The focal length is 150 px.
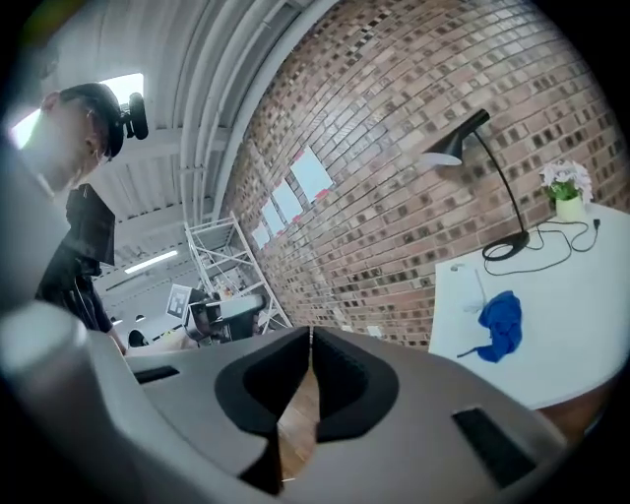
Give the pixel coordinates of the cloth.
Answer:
(502, 324)

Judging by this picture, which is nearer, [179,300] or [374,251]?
[179,300]

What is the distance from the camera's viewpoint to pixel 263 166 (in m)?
1.091

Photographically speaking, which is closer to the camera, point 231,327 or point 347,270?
point 231,327

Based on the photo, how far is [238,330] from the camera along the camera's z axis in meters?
0.232

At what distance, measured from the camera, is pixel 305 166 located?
0.840 m

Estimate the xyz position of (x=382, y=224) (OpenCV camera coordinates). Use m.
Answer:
(0.336, -0.125, 0.681)

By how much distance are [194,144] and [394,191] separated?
1.840m

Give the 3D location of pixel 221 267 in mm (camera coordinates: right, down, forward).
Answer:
(-1427, 263, 2099)

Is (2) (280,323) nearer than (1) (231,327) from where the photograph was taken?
No

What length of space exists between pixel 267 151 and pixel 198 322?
1211 millimetres

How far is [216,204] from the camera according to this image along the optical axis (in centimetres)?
218.4

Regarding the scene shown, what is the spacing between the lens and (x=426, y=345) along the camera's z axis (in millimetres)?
693

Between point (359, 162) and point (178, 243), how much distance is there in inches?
159.84

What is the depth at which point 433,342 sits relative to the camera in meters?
0.256

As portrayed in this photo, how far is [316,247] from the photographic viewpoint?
1.023 meters

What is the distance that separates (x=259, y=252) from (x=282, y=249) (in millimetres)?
470

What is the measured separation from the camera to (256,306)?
0.236m

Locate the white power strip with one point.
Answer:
[480,291]
